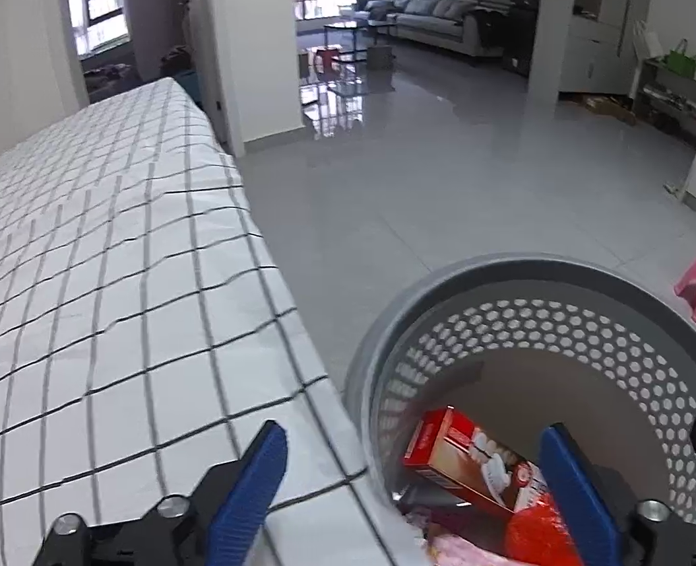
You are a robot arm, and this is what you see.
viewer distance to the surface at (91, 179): 41.2 centimeters.
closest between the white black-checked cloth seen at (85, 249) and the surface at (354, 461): The surface at (354, 461).
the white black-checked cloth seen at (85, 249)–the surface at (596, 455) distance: 48.2 centimeters.
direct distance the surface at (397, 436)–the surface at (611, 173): 232.7 centimeters.
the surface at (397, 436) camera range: 28.5 centimeters.
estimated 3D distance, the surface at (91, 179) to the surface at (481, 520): 56.4 centimeters.
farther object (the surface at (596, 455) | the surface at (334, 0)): The surface at (334, 0).
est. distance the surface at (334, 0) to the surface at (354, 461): 710.8 centimeters.
